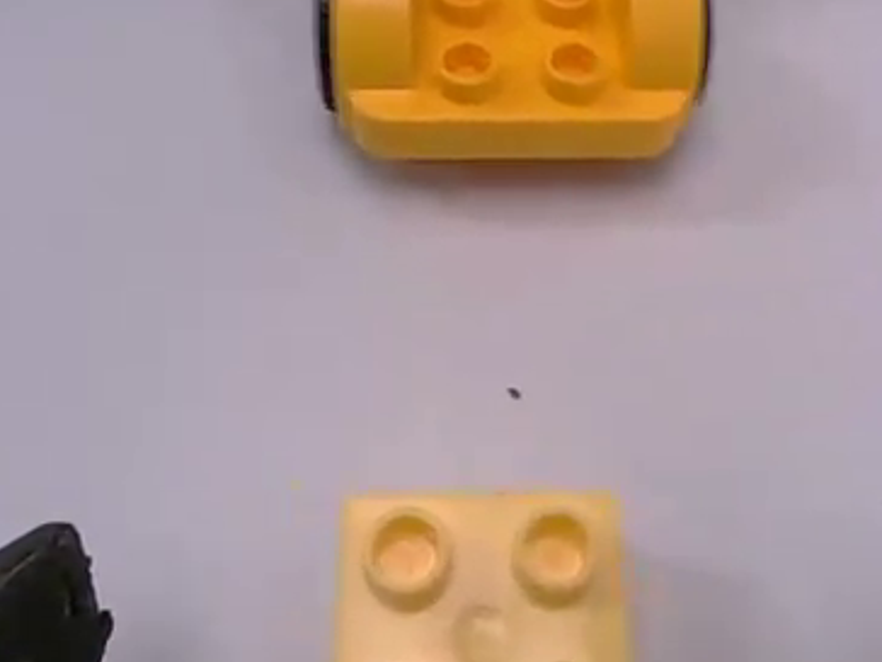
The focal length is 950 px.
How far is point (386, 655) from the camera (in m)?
0.10
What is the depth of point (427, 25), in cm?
14.8
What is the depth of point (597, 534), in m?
0.11
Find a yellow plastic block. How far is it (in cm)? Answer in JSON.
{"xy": [483, 643], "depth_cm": 9.9}
